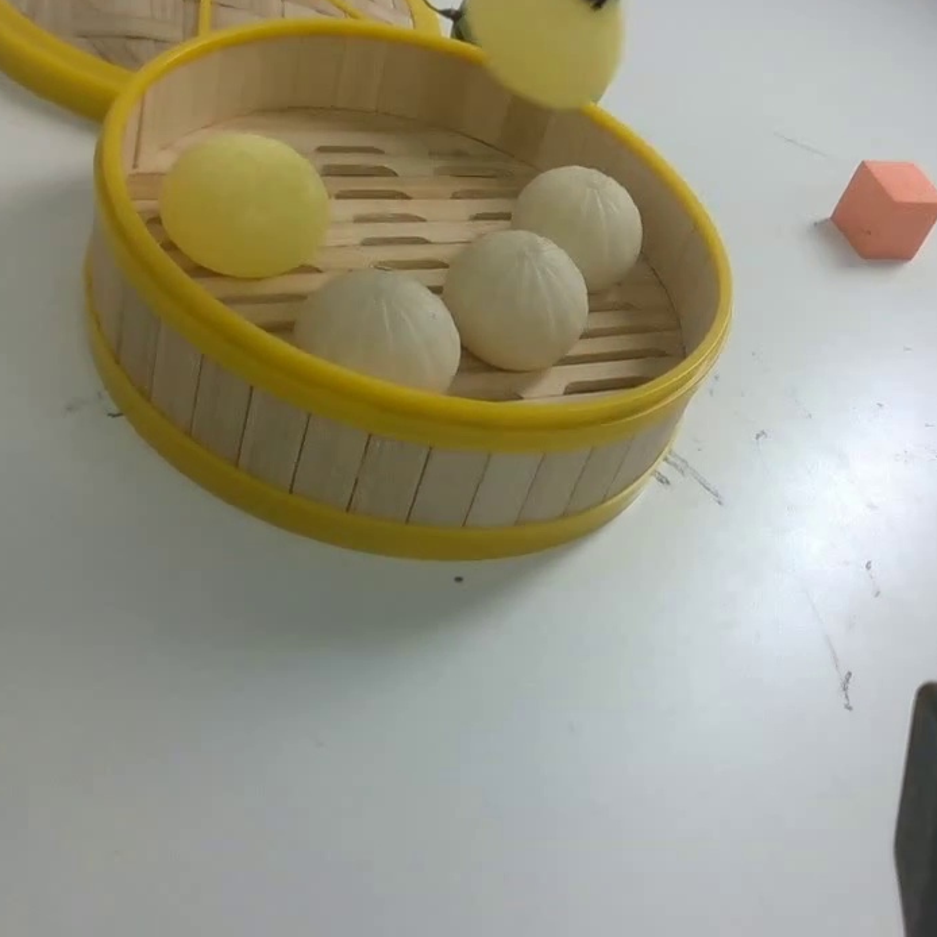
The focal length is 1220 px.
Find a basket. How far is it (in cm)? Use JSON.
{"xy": [475, 473], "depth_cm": 37.1}
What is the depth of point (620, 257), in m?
0.464
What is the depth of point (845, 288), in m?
0.597
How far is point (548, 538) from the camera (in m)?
0.411
